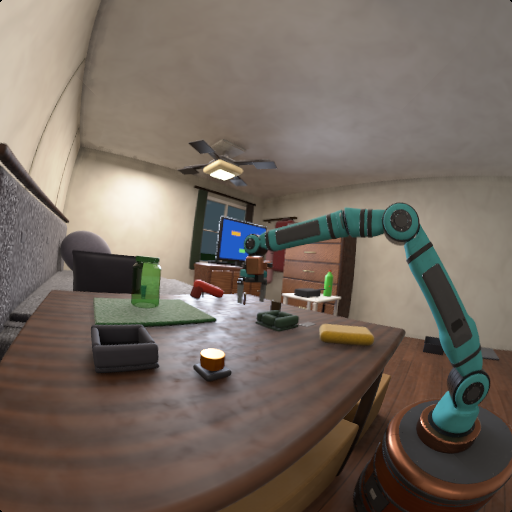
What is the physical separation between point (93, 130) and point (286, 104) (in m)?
2.67

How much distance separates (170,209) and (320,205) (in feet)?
9.67

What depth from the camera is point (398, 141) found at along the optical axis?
6.590ft

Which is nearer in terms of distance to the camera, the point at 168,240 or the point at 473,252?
the point at 473,252

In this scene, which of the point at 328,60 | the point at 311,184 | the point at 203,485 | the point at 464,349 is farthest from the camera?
the point at 311,184

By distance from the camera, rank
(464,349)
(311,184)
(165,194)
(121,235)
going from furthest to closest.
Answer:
1. (311,184)
2. (165,194)
3. (121,235)
4. (464,349)

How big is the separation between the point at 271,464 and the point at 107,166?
4.15m

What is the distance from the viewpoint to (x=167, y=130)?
7.907 ft

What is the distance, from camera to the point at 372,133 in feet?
6.63

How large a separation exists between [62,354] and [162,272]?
3.80 meters

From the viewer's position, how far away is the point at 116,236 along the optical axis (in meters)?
3.15

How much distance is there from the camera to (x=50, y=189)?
4.936 feet

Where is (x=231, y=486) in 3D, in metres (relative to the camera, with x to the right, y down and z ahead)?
(-0.021, 0.196, 0.108)

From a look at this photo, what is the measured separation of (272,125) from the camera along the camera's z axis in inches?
88.99

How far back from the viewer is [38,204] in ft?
2.62

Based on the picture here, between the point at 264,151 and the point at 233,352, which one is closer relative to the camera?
the point at 233,352

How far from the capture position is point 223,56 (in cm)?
122.7

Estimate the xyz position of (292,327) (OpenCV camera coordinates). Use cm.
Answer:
(11.0, 21.6, 62.7)

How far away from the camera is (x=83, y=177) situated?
263.1 centimetres

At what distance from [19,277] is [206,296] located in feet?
3.29

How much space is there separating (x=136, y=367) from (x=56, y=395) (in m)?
0.14

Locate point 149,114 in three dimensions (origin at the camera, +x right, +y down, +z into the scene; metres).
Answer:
(-1.283, -1.704, 2.008)

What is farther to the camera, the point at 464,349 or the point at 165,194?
the point at 165,194
